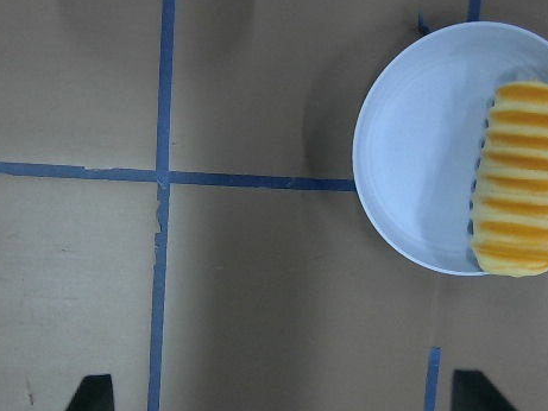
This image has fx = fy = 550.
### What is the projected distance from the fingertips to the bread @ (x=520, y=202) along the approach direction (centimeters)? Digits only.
25.3

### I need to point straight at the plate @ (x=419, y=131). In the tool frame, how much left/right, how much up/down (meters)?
right: 0.137, up: 0.071

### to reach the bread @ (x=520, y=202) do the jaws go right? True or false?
True

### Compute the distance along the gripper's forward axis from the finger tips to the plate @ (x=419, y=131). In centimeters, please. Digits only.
29.8

